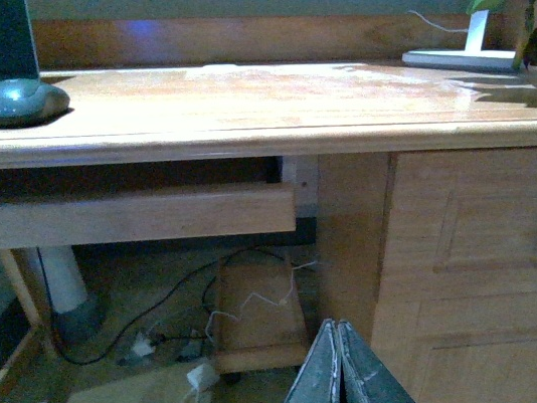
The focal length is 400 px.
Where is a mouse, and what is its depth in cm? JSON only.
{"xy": [16, 103], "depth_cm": 36.7}
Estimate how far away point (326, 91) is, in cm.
54.7
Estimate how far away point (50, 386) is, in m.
1.069
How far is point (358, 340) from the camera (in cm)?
9.1
